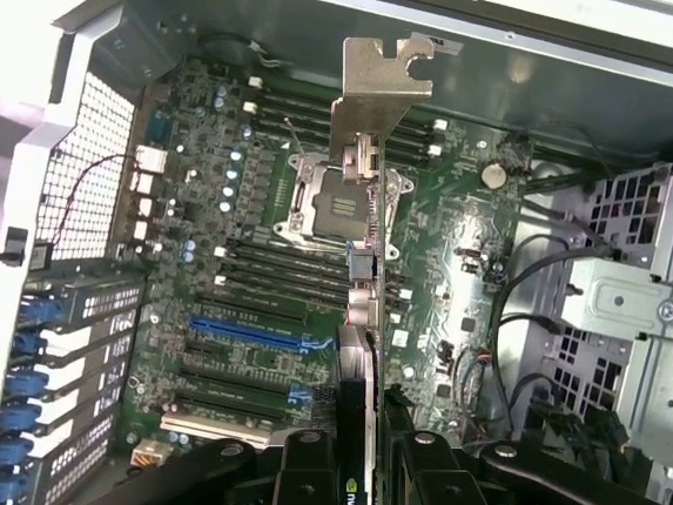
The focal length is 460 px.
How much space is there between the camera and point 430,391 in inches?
14.85

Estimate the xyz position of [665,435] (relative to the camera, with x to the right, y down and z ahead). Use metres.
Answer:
(0.218, 0.121, 0.301)

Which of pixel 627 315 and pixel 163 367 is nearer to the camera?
pixel 627 315

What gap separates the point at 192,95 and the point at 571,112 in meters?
0.282

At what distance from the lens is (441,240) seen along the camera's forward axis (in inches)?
14.82

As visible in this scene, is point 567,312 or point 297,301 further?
point 297,301

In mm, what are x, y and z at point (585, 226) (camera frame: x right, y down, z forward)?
(209, -22, 386)

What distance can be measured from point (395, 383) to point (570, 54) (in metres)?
0.259

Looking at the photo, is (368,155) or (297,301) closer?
(368,155)

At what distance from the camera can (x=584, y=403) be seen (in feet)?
1.117

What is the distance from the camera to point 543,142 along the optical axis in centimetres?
38.7

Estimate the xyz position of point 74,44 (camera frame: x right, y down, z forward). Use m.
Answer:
(-0.134, -0.107, 0.237)

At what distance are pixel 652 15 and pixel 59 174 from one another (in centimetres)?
47.2

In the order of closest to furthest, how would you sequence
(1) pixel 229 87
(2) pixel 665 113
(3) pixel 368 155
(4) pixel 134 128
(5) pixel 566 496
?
(5) pixel 566 496 < (3) pixel 368 155 < (2) pixel 665 113 < (4) pixel 134 128 < (1) pixel 229 87

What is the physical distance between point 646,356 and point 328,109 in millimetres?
289

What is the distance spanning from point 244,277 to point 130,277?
0.278 feet

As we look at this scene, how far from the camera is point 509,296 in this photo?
38.6 centimetres

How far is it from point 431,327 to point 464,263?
0.058 m

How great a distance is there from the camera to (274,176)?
1.221ft

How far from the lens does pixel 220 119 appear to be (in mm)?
371

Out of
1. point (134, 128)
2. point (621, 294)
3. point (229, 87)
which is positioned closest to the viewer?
point (621, 294)

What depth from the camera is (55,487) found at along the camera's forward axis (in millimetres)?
286

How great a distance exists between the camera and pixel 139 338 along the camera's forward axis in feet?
1.224
